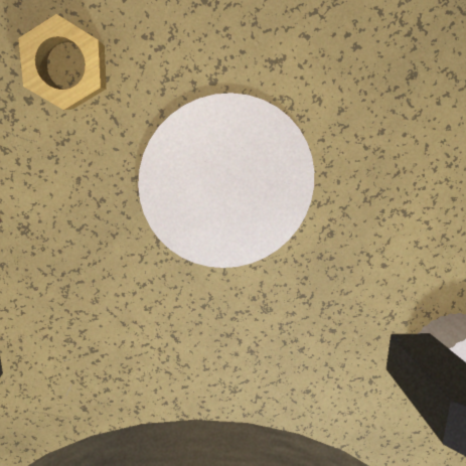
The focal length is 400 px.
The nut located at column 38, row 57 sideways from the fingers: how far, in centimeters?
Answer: left by 6.5 cm
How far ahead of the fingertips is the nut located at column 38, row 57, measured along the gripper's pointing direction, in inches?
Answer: 3.7 in
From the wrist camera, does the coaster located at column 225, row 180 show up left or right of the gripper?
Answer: right
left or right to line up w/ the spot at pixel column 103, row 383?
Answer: left
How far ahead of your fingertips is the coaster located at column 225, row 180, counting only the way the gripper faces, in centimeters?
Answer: 10.8 cm
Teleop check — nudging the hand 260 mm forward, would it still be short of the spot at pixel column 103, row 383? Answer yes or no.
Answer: no
